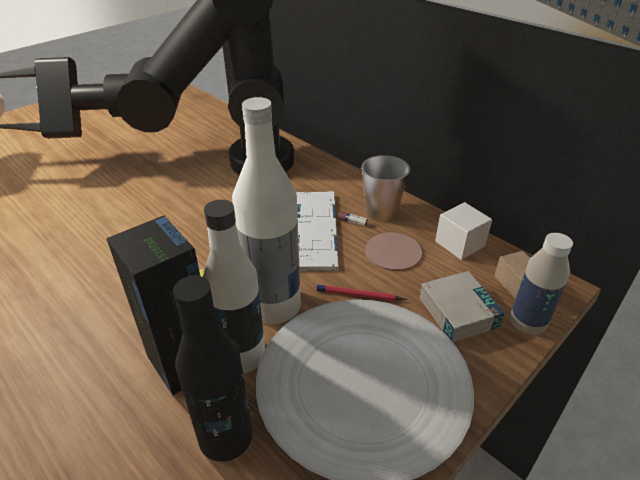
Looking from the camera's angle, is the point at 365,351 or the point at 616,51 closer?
the point at 365,351

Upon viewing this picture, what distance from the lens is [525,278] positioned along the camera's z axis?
64.6 centimetres

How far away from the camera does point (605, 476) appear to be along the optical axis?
1477 mm

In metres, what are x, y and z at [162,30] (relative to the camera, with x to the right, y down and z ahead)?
(-1.418, -1.886, 4.596)

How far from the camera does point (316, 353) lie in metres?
0.65

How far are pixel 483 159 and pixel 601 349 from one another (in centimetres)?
115.5

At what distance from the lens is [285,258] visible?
2.057ft

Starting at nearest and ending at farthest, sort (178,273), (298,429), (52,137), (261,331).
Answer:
1. (178,273)
2. (298,429)
3. (261,331)
4. (52,137)

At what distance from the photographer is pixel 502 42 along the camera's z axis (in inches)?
36.48

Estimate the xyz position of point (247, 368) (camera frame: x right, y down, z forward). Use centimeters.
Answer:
(-8.9, 15.8, 62.8)

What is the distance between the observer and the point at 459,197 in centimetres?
116.2

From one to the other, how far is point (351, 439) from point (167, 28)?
482.1 cm

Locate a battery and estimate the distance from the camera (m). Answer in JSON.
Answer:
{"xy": [352, 218], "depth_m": 0.856}

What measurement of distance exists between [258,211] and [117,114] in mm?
470

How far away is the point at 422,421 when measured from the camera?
574 millimetres

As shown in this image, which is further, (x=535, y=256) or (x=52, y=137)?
(x=52, y=137)

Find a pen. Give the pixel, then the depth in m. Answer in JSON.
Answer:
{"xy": [359, 293], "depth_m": 0.726}

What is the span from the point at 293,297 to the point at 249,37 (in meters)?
0.44

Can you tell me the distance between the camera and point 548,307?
25.38 inches
